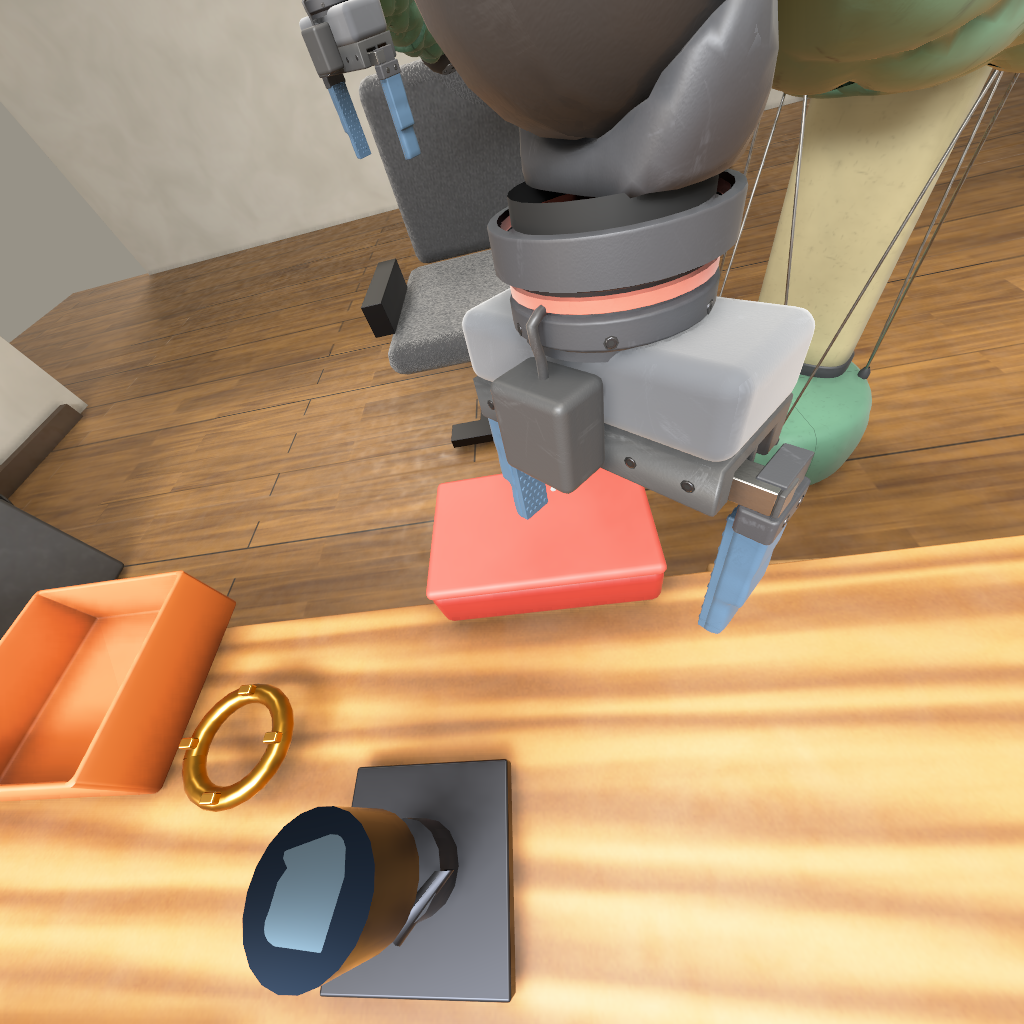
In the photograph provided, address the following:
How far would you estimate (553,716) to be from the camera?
0.331 metres

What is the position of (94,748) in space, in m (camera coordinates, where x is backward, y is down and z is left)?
(-0.316, 0.181, 0.319)

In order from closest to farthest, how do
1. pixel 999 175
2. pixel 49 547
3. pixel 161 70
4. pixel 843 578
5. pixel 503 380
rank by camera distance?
1. pixel 503 380
2. pixel 843 578
3. pixel 49 547
4. pixel 999 175
5. pixel 161 70

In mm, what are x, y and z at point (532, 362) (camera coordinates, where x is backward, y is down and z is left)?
(-138, -50, -7)

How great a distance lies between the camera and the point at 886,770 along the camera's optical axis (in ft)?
0.890

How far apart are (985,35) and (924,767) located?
36.1 centimetres

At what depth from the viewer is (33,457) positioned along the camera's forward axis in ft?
7.567

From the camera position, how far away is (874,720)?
28.8 cm

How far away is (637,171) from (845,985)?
387mm

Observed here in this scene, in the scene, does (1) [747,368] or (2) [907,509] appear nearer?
(1) [747,368]

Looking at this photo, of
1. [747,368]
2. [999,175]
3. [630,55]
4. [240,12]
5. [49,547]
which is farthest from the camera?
[240,12]

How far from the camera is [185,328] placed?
3106 millimetres

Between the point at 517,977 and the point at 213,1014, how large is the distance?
0.202 m

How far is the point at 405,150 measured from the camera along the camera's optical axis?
20.44 inches

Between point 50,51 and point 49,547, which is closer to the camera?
point 49,547

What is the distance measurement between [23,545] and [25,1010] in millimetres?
1695

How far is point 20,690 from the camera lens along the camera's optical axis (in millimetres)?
408

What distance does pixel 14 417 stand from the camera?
90.14 inches

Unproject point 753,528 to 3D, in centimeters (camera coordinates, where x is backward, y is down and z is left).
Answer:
(-13.2, 0.5, -7.7)

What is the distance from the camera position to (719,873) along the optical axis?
10.19 inches

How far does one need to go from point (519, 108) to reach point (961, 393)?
194.8 centimetres

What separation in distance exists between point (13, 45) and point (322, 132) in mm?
2070

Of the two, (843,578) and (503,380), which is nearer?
(503,380)
